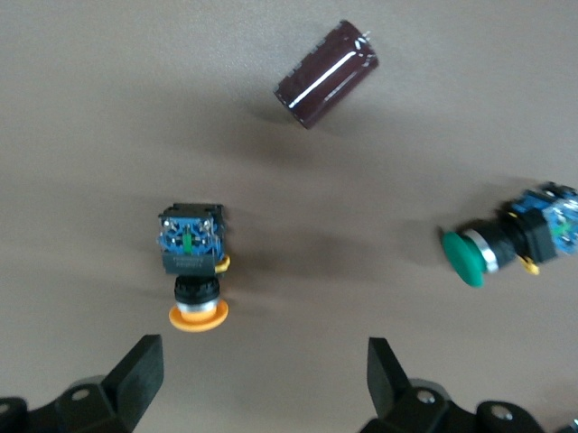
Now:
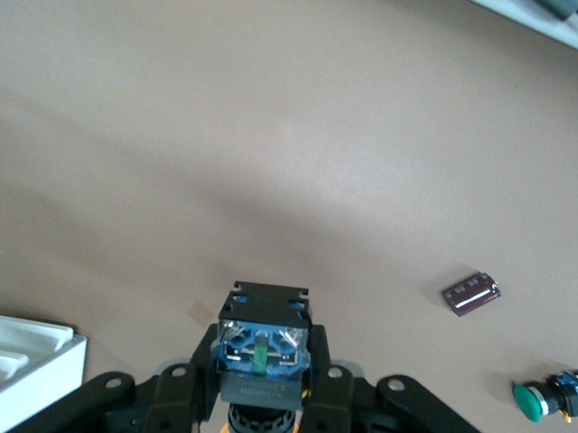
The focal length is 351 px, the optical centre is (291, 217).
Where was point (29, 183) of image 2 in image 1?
out of view
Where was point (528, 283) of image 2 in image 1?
[443, 30]
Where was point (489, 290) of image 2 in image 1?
[352, 52]
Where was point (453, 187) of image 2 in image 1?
out of view
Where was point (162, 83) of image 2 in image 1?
out of view
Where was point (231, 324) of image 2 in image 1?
moved
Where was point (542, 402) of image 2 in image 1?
[485, 252]
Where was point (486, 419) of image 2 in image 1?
[405, 297]
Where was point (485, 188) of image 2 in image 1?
out of view
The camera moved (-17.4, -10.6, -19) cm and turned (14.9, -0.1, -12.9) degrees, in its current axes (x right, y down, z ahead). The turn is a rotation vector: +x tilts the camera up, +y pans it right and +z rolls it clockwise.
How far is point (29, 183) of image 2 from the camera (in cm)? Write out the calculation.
Same point in image 1: out of view, so can't triangulate
Estimated depth: about 43.2 cm
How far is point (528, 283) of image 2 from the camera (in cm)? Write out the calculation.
Same point in image 1: (443, 30)
Lens distortion: small
Corrected for the turn = (443, 30) rotated by (-14.9, 0.1, 12.9) degrees = (456, 168)
Parallax in y = 168 - 283 = -115 px
Pixels from centre = 168 - 217 = -49 px
Depth = (focal length * move down - pixels from centre * move ahead) / parallax = (351 * (-10.6) - (-49) * (-19)) / (-115) = (-3720.6 - 931) / (-115) = -4651.6 / (-115) = 40.4 cm
